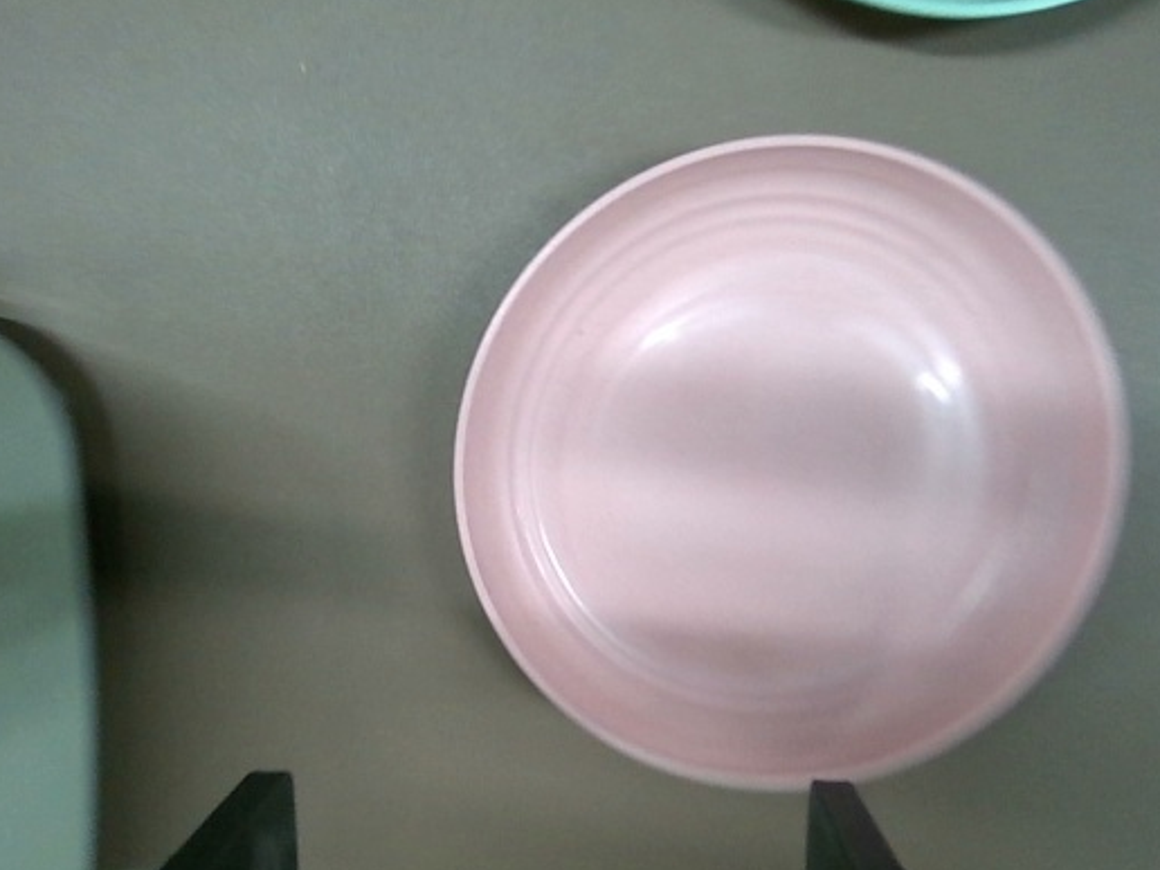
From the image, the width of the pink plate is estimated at 20.4 centimetres.
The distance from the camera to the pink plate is 28.3 centimetres.
